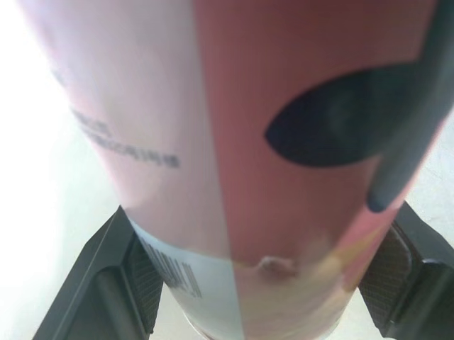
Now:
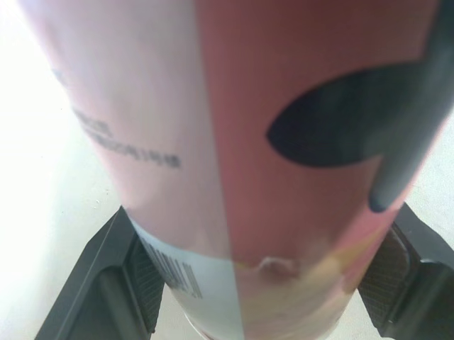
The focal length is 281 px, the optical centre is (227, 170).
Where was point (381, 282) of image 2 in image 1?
on the gripper
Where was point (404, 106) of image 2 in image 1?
on the gripper
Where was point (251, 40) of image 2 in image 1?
moved
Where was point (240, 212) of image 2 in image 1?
moved
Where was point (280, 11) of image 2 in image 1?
on the gripper
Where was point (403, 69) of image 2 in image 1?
on the gripper
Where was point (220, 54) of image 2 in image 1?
moved
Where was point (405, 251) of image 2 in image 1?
on the gripper
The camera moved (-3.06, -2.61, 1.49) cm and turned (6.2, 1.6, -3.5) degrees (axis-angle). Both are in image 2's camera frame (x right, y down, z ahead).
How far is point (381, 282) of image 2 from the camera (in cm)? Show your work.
Match in image 1: it moves with the camera, so can't triangulate
Depth by eye ≈ 6.5 cm
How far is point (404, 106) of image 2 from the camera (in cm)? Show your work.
Match in image 1: it moves with the camera, so can't triangulate
Depth by eye ≈ 4.4 cm
